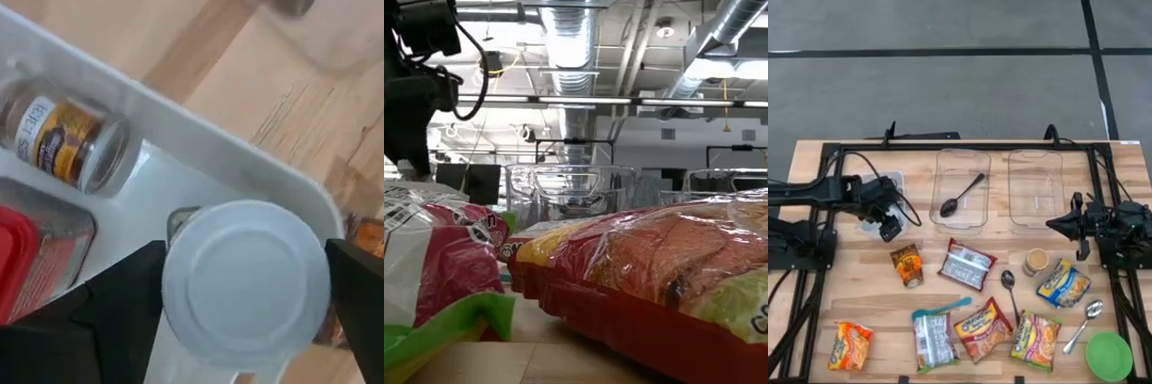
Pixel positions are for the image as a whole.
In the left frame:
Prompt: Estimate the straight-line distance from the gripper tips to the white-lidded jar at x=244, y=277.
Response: The white-lidded jar at x=244, y=277 sits 0.019 m from the gripper's fingertips.

